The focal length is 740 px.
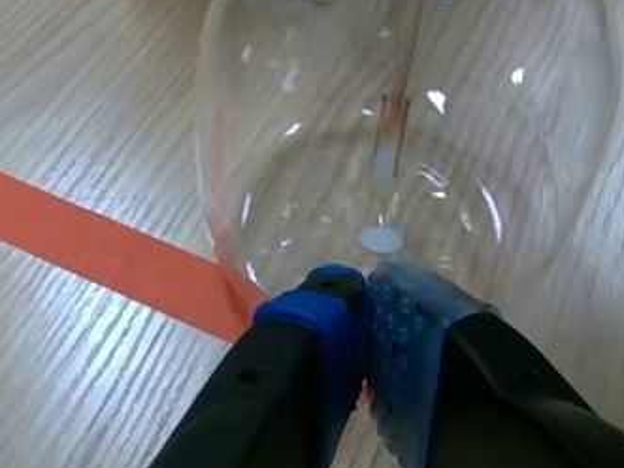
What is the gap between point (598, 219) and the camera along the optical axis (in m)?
0.22

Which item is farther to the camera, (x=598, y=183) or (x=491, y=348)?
(x=598, y=183)

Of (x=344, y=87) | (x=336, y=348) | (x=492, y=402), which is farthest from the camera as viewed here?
(x=344, y=87)

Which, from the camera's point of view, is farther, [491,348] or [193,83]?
[193,83]

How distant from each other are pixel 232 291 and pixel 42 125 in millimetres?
86

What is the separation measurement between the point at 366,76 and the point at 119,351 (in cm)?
9.6

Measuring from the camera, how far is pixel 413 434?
0.360 feet

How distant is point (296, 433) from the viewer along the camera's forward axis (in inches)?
3.75

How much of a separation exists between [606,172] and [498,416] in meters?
0.16

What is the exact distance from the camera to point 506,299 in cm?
20.0

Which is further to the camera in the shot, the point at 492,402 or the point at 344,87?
the point at 344,87

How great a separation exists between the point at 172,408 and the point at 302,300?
0.275 ft

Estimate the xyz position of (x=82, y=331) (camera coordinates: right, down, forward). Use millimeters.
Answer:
(-60, 25, 191)

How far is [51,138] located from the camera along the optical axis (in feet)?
0.74

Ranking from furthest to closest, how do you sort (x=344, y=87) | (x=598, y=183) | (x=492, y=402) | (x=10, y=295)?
(x=598, y=183)
(x=10, y=295)
(x=344, y=87)
(x=492, y=402)

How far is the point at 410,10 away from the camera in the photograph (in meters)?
0.13

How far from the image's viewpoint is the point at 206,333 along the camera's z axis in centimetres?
19.2

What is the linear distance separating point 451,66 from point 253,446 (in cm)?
8.7

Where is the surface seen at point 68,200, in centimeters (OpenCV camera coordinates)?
(-7.0, -0.9, 21.4)

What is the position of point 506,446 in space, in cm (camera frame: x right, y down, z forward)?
(2.3, 2.5, 8.6)

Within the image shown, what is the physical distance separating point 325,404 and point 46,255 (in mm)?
123

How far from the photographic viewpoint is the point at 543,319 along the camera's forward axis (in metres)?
0.20

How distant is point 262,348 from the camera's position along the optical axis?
98 millimetres
